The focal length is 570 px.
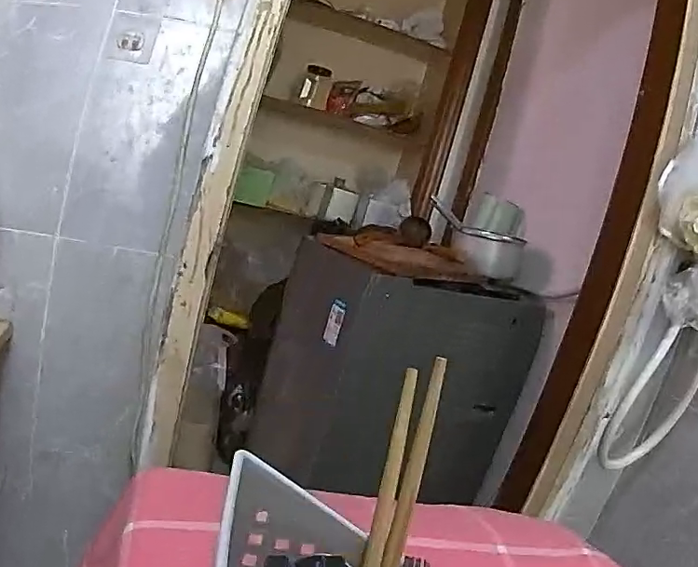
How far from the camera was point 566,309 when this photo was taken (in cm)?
132.3

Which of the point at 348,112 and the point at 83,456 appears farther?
the point at 348,112

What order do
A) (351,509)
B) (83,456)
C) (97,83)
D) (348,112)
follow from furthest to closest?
(348,112) > (83,456) > (97,83) > (351,509)

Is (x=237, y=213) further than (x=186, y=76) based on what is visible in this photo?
Yes

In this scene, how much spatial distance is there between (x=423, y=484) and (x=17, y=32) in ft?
4.142

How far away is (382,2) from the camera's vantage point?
6.624 feet

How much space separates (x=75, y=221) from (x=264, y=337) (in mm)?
1138

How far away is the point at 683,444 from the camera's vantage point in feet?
2.817

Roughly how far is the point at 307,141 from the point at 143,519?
6.062 ft

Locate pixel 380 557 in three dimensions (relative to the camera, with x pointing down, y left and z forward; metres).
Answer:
(0.093, -0.012, 0.182)

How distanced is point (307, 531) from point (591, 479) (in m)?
0.945

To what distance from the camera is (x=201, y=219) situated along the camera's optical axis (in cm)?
71.1

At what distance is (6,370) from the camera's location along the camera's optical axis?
65.9cm

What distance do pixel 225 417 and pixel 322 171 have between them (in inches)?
37.93

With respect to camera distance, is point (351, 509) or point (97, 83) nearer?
point (351, 509)

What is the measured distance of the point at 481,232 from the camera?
1.420m

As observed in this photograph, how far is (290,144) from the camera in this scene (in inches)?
81.26

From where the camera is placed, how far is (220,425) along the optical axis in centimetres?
173.9

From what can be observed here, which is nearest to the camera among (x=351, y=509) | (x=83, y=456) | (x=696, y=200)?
(x=351, y=509)

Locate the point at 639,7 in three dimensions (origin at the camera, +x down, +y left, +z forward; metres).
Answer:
(-0.765, -0.746, 1.239)

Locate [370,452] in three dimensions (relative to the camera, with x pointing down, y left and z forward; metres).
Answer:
(0.384, -0.051, 1.266)

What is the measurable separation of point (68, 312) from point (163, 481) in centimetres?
34.6

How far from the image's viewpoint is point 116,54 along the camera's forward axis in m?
0.626
